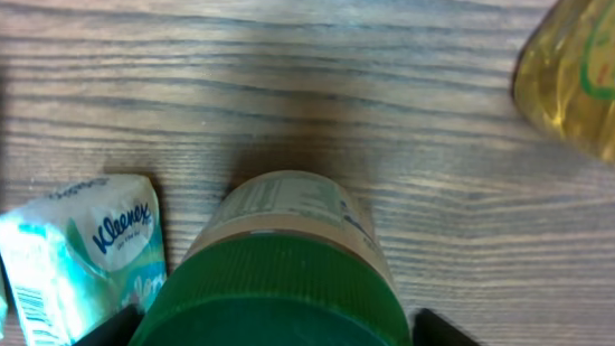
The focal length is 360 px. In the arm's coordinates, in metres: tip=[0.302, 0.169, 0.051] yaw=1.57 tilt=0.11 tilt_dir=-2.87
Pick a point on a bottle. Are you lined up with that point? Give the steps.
Bottle: pixel (271, 329)
Where the gripper would land: (293, 231)
Offset right in the picture ≈ -0.002 m
Offset up in the picture ≈ 0.019 m (as if seen from straight overhead; perspective puts the point's pixel below the landing spot)
Picture right, in the arm's axes = (cos(yaw), sin(yaw)) = (cos(1.57), sin(1.57)) = (0.001, 1.000)
Picture up, in the arm's axes = (-sin(yaw), cos(yaw)) = (-1.000, 0.001)
Move = offset right * picture right + offset up * picture up = -0.002 * (0.001, 1.000) + 0.019 * (-1.000, 0.001) = (-0.019, -0.002) m
New position = tip + move = (0.302, 0.169) + (-0.019, -0.002) = (0.283, 0.167) m
Length of the move = sqrt((-0.019)^2 + (-0.002)^2) = 0.019 m
Lined up (within 0.02 m)? 0.019 < 0.02, so yes
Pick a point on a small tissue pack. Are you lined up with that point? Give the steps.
Small tissue pack: pixel (85, 261)
Where the gripper would land: (293, 231)
Offset right in the picture ≈ -0.060 m
Offset up in the picture ≈ 0.010 m (as if seen from straight overhead; perspective puts the point's pixel below the landing spot)
Picture right, in the arm's axes = (cos(yaw), sin(yaw)) = (cos(1.57), sin(1.57)) = (0.001, 1.000)
Picture up, in the arm's axes = (-sin(yaw), cos(yaw)) = (-1.000, 0.001)
Move = offset right * picture right + offset up * picture up = -0.060 * (0.001, 1.000) + 0.010 * (-1.000, 0.001) = (-0.010, -0.060) m
New position = tip + move = (0.302, 0.169) + (-0.010, -0.060) = (0.292, 0.109) m
Length of the move = sqrt((-0.010)^2 + (-0.060)^2) = 0.061 m
Lined up (within 0.02 m)? 0.061 >= 0.02, so no
